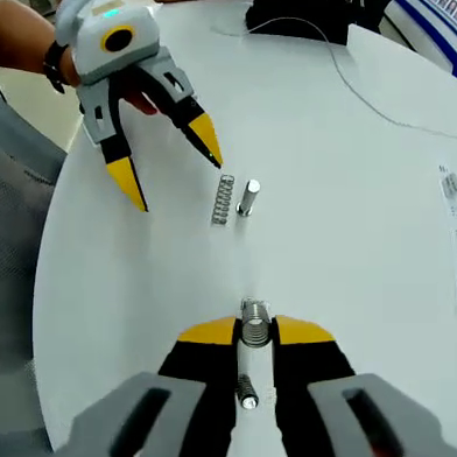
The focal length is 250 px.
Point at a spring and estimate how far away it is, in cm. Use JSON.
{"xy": [224, 192], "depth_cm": 25.9}
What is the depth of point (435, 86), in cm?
49.5
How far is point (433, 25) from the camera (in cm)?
173.6
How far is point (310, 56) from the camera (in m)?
0.402
